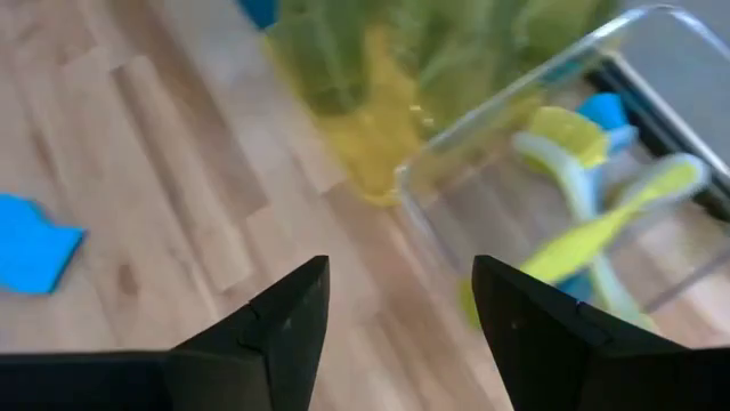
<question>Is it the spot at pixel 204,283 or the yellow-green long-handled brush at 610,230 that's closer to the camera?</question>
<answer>the yellow-green long-handled brush at 610,230</answer>
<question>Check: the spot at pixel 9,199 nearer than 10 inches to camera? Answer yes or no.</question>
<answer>no</answer>
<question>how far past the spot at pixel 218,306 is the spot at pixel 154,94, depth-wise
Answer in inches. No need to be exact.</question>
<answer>2 inches</answer>
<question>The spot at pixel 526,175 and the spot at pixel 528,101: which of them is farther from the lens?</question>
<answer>the spot at pixel 526,175</answer>
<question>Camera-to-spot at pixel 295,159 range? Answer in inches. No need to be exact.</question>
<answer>14 inches</answer>
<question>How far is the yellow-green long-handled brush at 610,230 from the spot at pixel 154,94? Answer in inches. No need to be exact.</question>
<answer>17 inches</answer>
